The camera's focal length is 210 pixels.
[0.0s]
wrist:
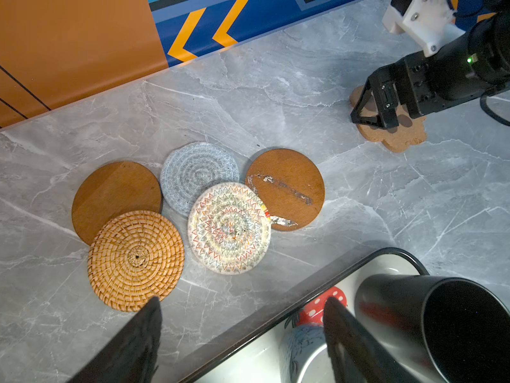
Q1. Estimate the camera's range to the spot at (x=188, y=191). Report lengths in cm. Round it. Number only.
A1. 29

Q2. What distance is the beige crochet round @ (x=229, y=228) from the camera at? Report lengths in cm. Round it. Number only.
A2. 28

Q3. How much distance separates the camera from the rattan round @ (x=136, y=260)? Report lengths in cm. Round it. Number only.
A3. 25

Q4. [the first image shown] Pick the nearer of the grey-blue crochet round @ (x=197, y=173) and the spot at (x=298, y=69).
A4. grey-blue crochet round @ (x=197, y=173)

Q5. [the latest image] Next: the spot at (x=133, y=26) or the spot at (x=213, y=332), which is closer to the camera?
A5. spot at (x=213, y=332)

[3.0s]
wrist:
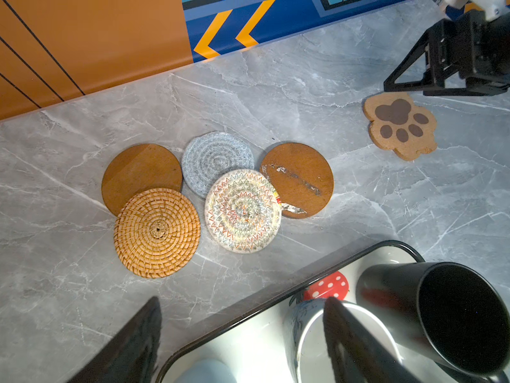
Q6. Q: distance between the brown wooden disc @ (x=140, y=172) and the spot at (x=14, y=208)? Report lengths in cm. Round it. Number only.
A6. 17

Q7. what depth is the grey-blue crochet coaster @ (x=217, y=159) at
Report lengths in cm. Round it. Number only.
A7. 32

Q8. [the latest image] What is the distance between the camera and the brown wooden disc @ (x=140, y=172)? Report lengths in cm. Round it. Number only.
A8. 30

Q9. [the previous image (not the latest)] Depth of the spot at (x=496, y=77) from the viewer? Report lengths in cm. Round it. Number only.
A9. 20

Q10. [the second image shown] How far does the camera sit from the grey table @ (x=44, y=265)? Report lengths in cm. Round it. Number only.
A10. 26

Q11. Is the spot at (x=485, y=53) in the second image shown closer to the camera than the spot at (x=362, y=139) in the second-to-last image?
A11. yes

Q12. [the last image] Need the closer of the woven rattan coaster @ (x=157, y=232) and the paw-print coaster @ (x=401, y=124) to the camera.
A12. woven rattan coaster

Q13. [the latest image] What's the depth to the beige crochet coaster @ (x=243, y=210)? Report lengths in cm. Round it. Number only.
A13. 30

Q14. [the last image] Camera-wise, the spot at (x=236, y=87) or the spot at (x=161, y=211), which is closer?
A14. spot at (x=161, y=211)

